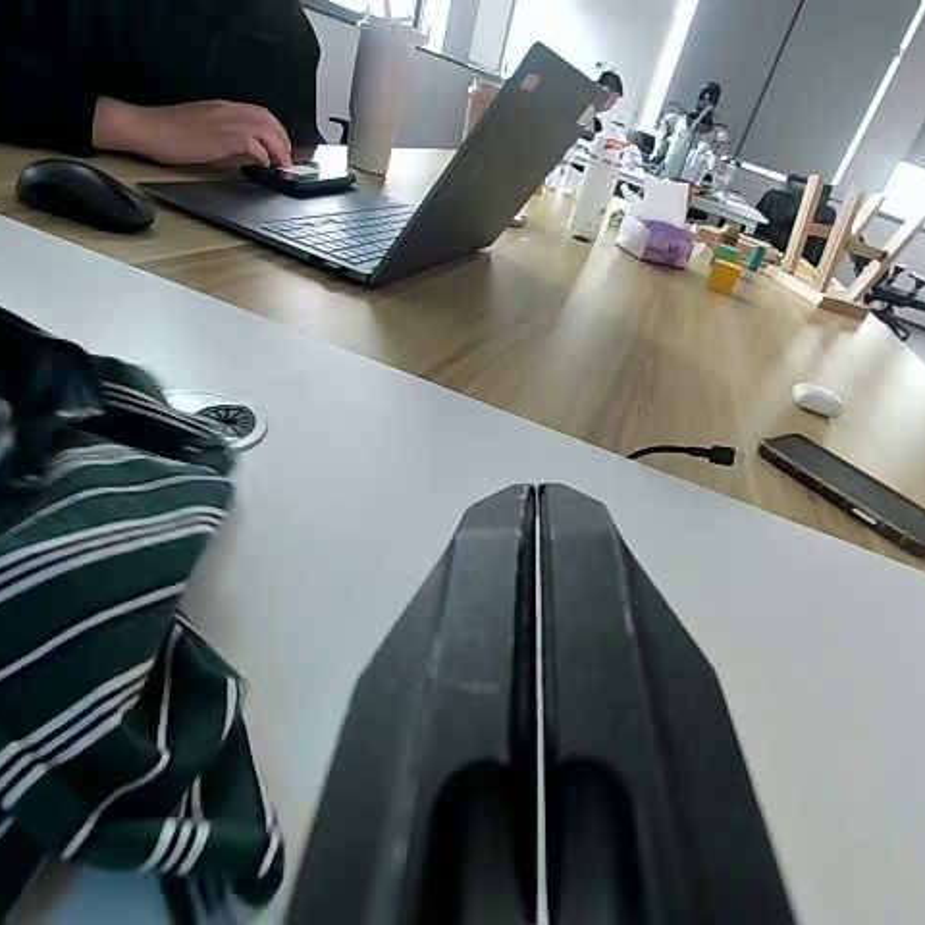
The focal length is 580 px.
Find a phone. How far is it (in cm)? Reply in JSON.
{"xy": [897, 519], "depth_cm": 44.8}
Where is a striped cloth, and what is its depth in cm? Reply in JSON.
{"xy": [72, 727], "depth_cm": 12.8}
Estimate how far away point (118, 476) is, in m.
0.178
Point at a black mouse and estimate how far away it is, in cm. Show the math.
Pixel: (76, 191)
Edges: (78, 223), (96, 167)
Apparent size = √((96 − 78)² + (223 − 167)²) = 59 px
Actual size ≈ 4.4 cm
Depth = focal length × actual size / apparent size = 580 × 4.4 / 59 = 43.3 cm
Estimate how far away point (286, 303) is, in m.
0.454
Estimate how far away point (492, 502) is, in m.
0.087
